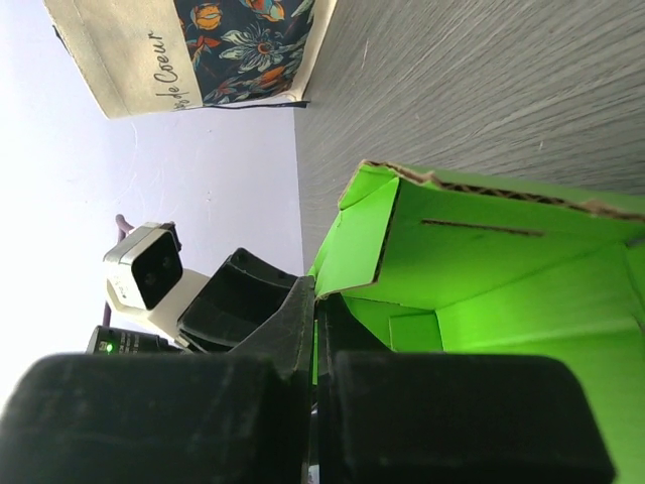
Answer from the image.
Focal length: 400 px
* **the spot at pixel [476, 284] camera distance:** 16 centimeters.
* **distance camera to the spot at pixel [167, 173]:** 74 centimeters.
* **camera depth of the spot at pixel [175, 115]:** 73 centimeters.
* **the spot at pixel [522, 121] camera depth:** 14 centimeters.
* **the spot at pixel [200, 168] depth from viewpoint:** 74 centimeters.
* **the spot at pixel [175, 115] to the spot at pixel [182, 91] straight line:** 34 centimeters.
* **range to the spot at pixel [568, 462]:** 3 centimeters.
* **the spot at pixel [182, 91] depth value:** 42 centimeters.
